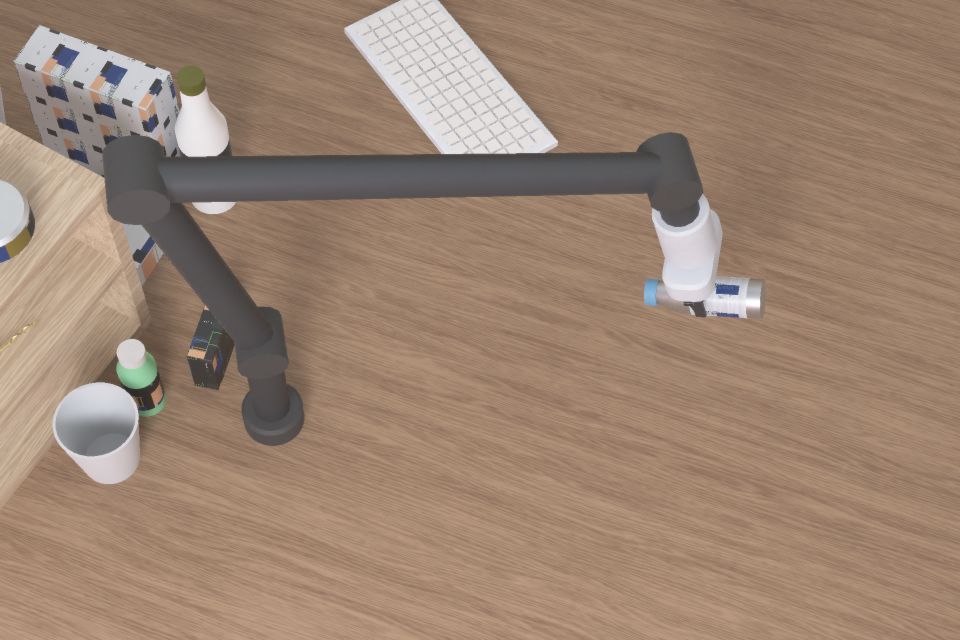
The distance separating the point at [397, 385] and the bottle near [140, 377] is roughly 0.29 m.
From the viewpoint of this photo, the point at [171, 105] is 1.76 m away.
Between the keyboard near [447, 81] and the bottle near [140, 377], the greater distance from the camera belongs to the keyboard.
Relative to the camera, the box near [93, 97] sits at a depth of 1.72 m.
